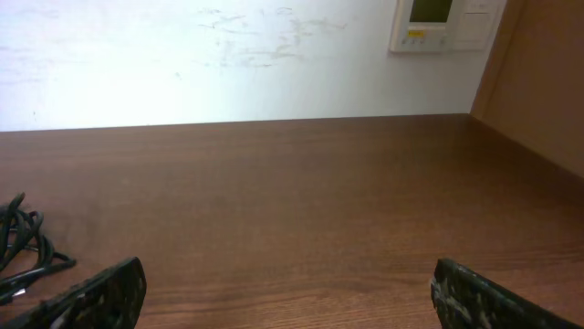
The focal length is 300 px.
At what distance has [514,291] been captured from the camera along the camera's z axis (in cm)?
29.4

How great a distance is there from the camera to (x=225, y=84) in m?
0.588

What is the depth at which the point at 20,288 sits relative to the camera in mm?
271

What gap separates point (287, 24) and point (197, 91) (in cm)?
21.7

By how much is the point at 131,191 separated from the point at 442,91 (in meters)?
0.671

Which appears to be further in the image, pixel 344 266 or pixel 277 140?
pixel 277 140

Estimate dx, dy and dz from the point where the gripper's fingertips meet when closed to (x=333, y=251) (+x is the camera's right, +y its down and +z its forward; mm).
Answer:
(50, 63, 235)

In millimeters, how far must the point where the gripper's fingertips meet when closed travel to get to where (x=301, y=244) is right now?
250

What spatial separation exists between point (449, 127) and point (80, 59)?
0.742 meters

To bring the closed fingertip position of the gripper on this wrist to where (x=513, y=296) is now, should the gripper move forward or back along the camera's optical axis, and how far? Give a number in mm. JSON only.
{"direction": "back", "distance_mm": 28}

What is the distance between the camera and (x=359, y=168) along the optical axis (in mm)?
487

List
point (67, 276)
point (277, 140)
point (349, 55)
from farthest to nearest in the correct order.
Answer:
point (349, 55) → point (277, 140) → point (67, 276)

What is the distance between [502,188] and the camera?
17.80 inches

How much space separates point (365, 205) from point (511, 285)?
0.575 feet

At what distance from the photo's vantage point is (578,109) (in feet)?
1.645

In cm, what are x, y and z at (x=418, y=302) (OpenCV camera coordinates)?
(12.3, 13.2, 27.9)

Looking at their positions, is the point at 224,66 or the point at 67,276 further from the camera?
the point at 224,66

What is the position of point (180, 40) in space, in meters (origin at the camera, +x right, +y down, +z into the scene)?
(-0.197, -0.222, 0.532)

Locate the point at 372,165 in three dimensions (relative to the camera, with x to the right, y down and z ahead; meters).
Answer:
(0.139, 0.004, 0.494)

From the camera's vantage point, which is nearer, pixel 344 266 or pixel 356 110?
pixel 344 266

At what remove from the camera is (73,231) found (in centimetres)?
34.3

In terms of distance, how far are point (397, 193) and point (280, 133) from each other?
255 mm

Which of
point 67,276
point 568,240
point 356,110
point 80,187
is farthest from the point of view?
point 356,110

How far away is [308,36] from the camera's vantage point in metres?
0.568

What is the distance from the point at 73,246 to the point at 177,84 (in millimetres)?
348

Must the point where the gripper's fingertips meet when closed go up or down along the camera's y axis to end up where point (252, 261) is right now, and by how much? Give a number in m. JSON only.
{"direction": "down", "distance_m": 0.069}

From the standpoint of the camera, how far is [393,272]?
1.012 feet
